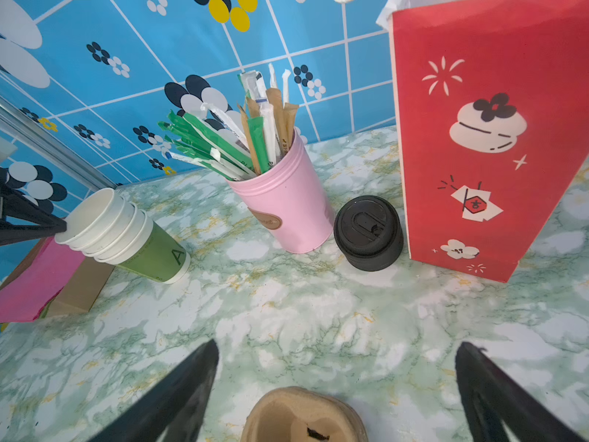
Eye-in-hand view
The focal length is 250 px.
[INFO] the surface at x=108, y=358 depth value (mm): 421
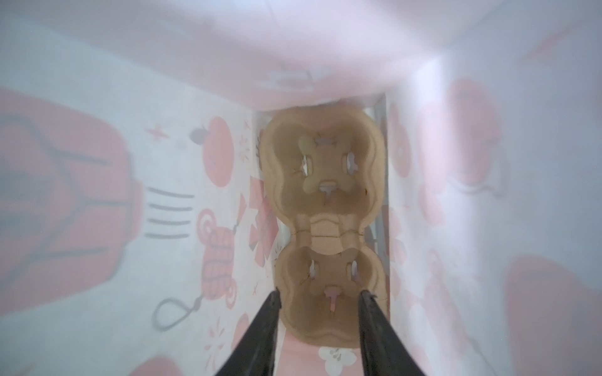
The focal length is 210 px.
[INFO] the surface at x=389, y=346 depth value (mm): 61
